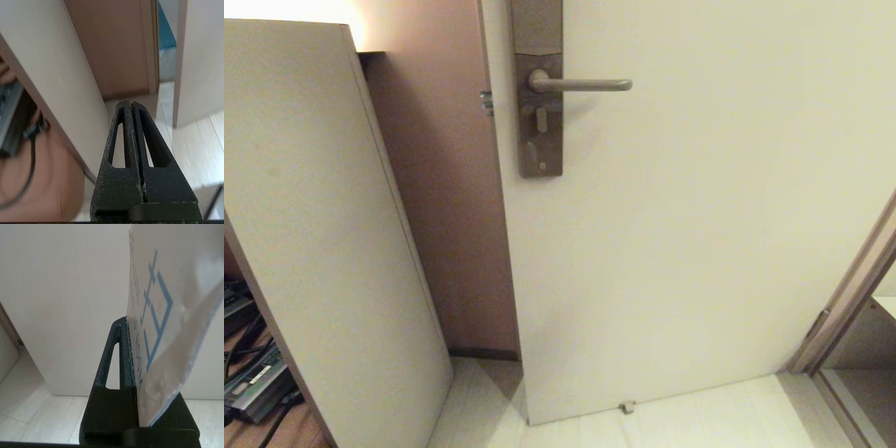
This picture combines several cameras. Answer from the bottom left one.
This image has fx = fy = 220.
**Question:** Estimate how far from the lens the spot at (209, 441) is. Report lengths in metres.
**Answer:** 0.768

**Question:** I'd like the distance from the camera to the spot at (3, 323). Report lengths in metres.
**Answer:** 1.023

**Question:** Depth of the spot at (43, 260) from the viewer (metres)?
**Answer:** 0.455

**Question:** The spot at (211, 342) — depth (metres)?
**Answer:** 0.609

